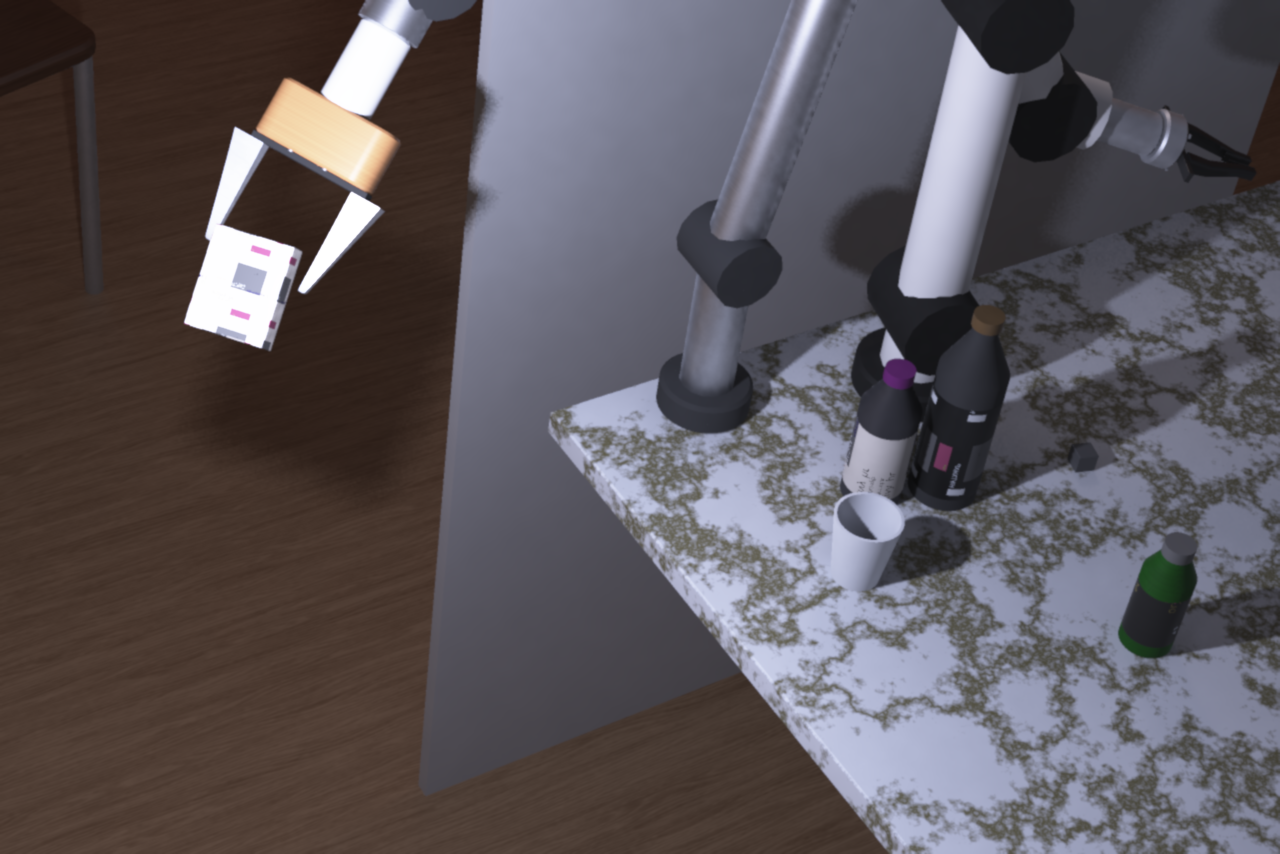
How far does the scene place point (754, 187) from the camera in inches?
86.20

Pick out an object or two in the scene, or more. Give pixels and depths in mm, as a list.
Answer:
- bottle (961, 416): 2236 mm

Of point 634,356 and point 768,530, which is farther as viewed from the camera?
point 634,356

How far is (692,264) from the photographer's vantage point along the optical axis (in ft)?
7.426

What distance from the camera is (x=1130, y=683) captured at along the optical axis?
2.173 meters

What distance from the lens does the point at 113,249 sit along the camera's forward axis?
371.0 cm

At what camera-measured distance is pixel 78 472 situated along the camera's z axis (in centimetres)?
333.1

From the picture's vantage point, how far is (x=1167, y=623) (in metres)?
2.168

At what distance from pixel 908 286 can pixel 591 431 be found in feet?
1.146

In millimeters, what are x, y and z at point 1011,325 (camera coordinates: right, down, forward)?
(406, -111, 2552)

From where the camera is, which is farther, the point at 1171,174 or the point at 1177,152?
the point at 1171,174

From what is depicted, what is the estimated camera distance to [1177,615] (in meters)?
2.164

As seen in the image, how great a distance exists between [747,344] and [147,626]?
952 millimetres

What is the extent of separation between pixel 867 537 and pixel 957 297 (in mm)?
272

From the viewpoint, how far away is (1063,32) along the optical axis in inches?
83.58

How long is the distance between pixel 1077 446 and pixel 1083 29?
0.578 meters

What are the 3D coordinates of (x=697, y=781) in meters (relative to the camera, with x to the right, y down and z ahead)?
(0.075, 0.462, 3.042)
